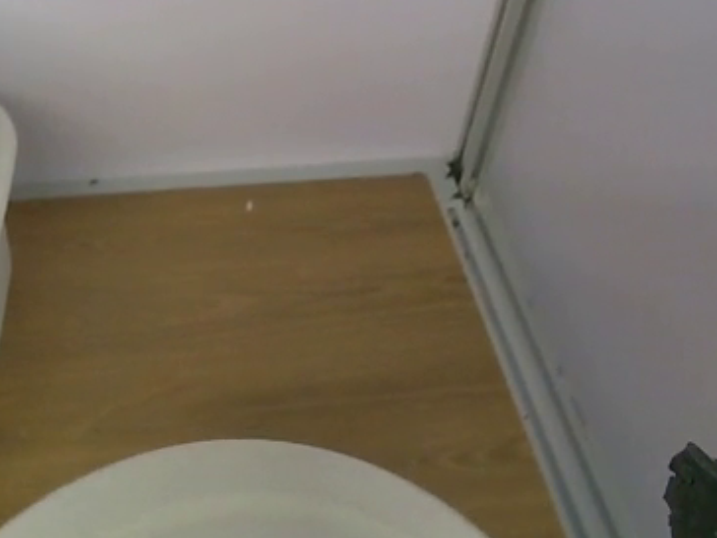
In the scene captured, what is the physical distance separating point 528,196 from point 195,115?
12.02 inches

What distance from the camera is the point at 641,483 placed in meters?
0.564

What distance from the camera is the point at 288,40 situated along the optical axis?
64.2 centimetres

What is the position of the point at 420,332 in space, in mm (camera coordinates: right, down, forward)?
(49, 50, 631)

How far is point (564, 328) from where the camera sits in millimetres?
655

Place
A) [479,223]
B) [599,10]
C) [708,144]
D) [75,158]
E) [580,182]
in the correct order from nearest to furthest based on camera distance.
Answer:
[708,144], [599,10], [580,182], [75,158], [479,223]

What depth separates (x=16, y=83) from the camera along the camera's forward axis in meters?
0.612

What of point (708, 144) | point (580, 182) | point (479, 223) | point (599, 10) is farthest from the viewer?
point (479, 223)

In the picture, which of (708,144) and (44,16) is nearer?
(708,144)

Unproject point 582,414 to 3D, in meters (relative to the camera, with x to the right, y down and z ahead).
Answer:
(0.175, 0.115, 0.625)

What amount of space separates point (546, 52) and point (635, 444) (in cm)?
31.4

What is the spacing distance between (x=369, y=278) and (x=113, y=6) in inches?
11.89

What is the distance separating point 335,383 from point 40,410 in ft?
0.713

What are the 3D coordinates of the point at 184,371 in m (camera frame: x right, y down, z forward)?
(-0.133, 0.077, 0.579)

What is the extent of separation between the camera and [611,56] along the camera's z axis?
55.2 cm

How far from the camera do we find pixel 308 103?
697 millimetres

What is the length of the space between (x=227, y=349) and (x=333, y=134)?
0.810 ft

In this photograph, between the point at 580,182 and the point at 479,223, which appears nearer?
the point at 580,182

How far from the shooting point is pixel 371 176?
754mm

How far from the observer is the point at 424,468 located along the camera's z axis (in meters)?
0.555

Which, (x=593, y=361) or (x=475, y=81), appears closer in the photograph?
(x=593, y=361)

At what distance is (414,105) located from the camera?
727 millimetres

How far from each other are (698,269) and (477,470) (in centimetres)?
20.2
